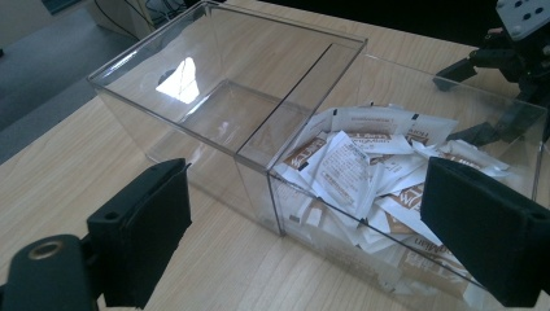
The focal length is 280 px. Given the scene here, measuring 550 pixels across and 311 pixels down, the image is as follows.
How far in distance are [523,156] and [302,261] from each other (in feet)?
0.59

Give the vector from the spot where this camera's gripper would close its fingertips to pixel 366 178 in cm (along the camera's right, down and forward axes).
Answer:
(5.5, 0.8, 8.6)

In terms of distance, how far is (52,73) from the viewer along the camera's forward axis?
4.921 feet

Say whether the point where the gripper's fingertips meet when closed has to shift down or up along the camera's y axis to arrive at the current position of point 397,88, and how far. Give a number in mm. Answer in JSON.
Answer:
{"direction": "up", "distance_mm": 66}

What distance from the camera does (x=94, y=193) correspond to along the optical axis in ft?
0.99

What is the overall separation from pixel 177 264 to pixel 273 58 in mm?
232

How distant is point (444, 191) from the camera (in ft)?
0.29

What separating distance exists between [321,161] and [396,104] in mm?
95

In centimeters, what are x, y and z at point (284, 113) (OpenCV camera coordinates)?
(0.7, -3.0, 20.3)

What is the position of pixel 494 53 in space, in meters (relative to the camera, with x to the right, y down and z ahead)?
(0.233, -0.108, 0.296)

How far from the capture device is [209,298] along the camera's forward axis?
0.753ft

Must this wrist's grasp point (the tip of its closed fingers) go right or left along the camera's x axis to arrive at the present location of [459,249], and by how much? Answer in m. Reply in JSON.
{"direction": "right", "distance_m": 0.045}

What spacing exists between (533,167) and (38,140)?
49.7cm

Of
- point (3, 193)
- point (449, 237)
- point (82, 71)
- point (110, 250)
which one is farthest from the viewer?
point (82, 71)

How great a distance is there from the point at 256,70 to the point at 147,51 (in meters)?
0.13

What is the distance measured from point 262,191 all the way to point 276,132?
4.2 centimetres

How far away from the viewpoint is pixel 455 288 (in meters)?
0.17

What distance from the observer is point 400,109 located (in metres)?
0.24

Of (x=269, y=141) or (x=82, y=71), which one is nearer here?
(x=269, y=141)

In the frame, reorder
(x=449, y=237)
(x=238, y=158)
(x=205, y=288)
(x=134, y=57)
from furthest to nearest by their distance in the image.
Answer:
(x=134, y=57) → (x=205, y=288) → (x=238, y=158) → (x=449, y=237)

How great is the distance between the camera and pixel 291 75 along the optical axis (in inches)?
12.58

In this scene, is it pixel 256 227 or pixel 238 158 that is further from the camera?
pixel 256 227

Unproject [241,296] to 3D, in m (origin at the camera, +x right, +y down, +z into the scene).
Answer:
(-0.027, 0.115, 0.229)

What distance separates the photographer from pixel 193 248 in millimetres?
256

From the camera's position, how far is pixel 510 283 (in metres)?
0.07

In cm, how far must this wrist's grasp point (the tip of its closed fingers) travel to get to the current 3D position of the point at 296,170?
12.3

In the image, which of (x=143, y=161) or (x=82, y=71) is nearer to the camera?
(x=143, y=161)
